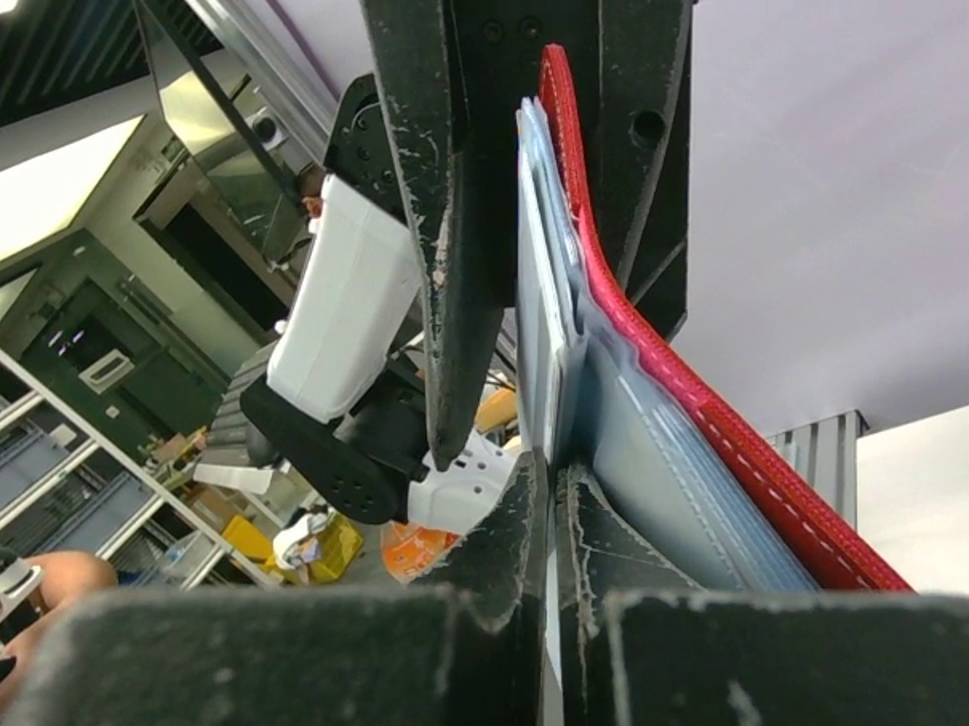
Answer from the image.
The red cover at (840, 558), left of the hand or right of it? right
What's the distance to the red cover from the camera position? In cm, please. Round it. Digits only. 9
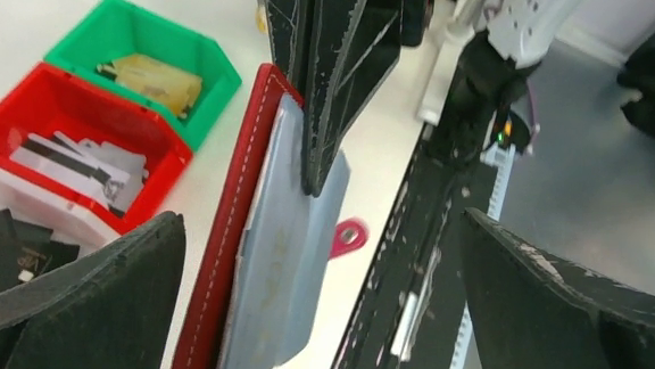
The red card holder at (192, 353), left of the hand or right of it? left
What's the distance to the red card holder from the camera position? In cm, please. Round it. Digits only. 13
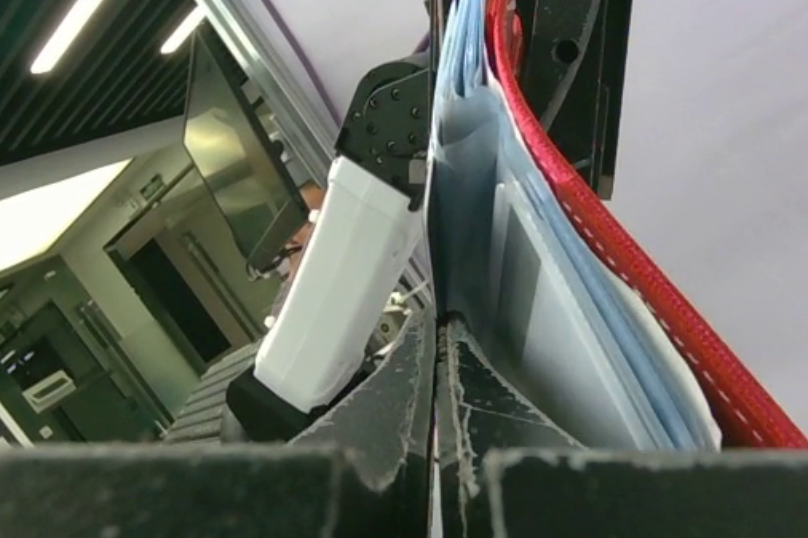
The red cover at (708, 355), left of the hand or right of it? right
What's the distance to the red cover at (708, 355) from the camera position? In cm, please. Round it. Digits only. 11
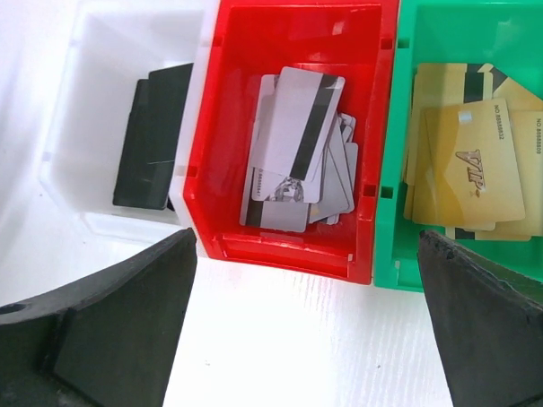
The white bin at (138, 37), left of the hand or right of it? left
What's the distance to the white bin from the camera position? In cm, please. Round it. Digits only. 32
